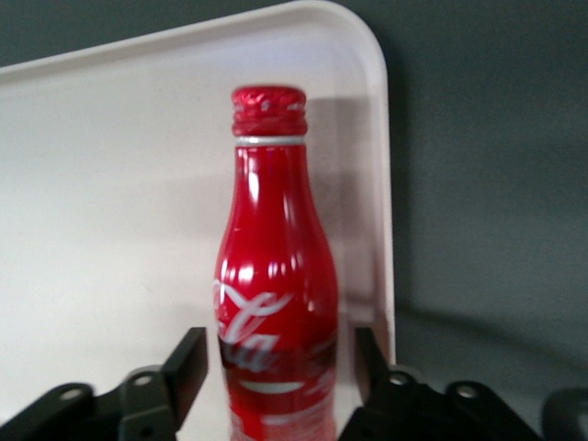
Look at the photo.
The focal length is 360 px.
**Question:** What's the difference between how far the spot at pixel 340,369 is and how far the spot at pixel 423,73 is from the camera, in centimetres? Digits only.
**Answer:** 3.2

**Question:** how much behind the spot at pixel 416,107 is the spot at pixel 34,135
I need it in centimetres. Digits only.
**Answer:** 6.9

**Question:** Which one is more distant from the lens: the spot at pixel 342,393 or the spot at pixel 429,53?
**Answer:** spot at pixel 342,393

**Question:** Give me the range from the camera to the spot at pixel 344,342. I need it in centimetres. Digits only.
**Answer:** 18.1

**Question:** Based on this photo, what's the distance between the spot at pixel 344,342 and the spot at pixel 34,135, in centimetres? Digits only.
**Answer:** 22.9

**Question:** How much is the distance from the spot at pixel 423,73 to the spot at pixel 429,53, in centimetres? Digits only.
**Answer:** 0.8

